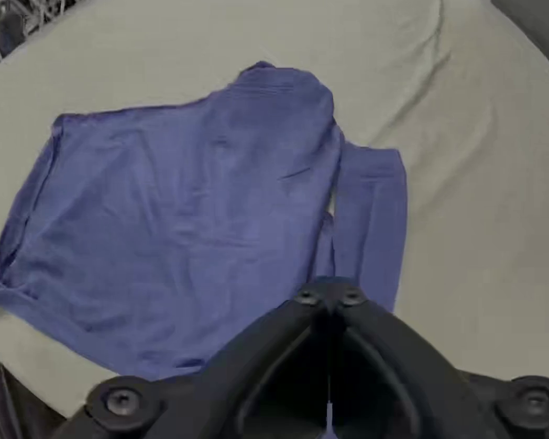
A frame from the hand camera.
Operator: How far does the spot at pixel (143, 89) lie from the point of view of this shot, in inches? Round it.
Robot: 20 inches
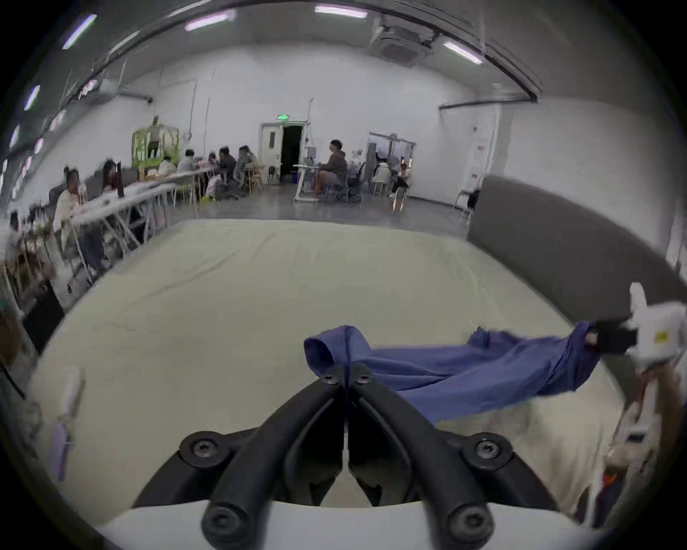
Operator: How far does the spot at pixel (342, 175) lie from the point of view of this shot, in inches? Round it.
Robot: 142 inches
